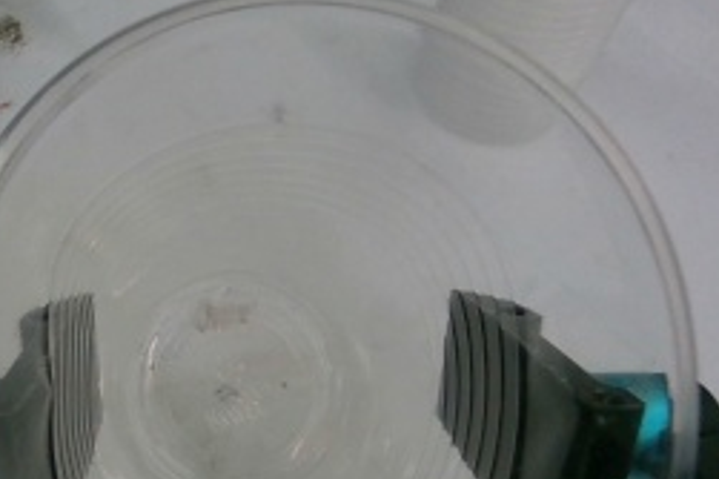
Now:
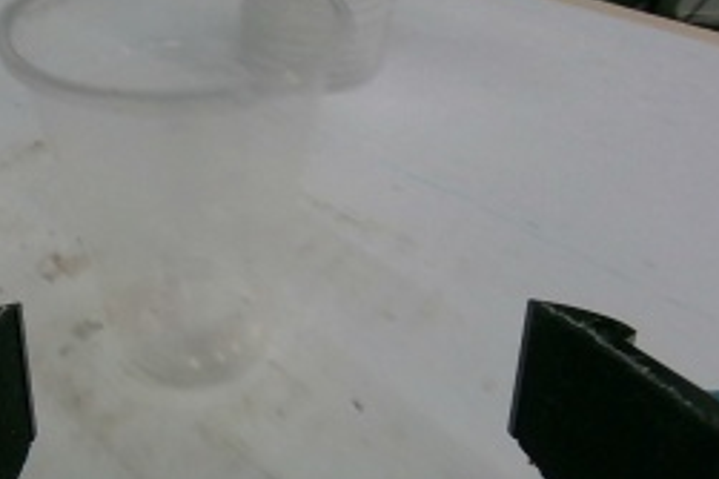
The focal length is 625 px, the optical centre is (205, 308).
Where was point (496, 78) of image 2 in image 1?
[686, 149]
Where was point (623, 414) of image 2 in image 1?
on the gripper
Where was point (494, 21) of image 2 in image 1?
[714, 56]
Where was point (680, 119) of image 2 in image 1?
out of view
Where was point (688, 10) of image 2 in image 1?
out of view
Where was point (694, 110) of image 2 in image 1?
out of view
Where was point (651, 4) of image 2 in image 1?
out of view
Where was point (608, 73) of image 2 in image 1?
out of view
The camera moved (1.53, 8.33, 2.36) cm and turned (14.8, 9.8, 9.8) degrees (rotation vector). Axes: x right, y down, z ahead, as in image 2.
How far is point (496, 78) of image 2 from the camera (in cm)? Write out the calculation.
Match in image 1: (686, 149)
Lens distortion: small
Corrected for the turn = (686, 149) rotated by (-14.8, -9.8, -9.8) degrees = (504, 261)
Disparity in y = 261 - 78 = 183 px
Pixels from centre = 261 - 308 = -47 px
Depth = (focal length · move down - pixels from centre · move ahead) / disparity = (625 · 8.33 - (-47) · 2.36) / 183 = (5206.25 - (-110.92)) / 183 = 5317.17 / 183 = 29.1 cm
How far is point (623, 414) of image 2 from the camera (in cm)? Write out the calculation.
Match in image 1: it moves with the camera, so can't triangulate
Depth by eye ≈ 7.8 cm
